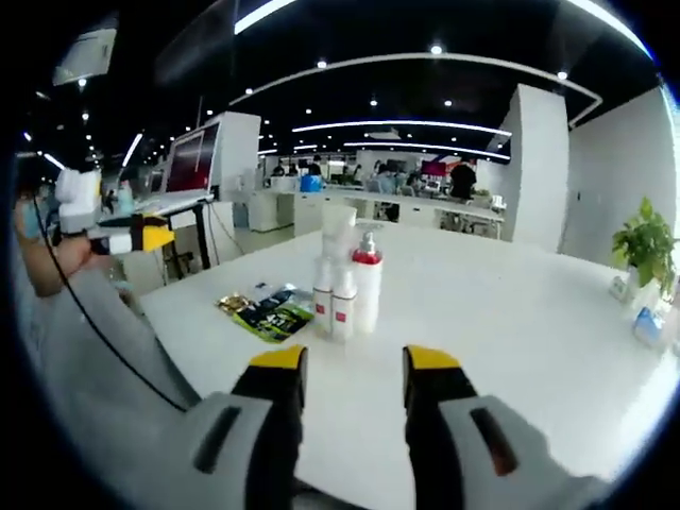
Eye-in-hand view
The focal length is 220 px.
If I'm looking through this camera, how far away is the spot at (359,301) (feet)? 1.0
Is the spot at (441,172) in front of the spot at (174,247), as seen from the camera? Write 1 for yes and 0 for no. 0
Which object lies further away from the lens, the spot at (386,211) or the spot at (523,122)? spot at (386,211)
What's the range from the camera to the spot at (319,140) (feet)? 17.8
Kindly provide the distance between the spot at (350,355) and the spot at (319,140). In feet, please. 19.9
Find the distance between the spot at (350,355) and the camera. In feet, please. 0.9
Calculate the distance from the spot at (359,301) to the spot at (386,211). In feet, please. 13.7
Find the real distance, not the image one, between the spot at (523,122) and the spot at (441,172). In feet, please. 9.3
